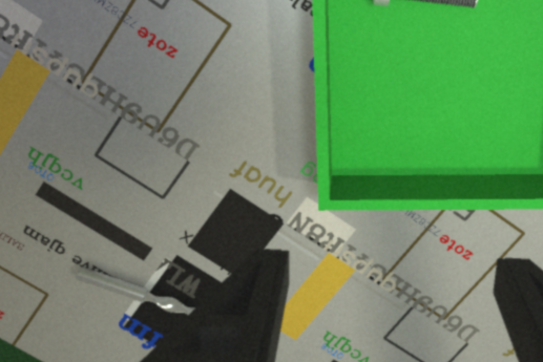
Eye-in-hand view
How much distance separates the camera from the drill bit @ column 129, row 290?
roughly 434 millimetres

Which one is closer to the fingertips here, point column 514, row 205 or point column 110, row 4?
point column 514, row 205

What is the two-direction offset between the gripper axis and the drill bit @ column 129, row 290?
162 millimetres left, 185 millimetres down

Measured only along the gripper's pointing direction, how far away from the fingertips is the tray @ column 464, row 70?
roughly 286 millimetres

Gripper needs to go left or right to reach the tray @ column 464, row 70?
right

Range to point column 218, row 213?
roughly 424 millimetres

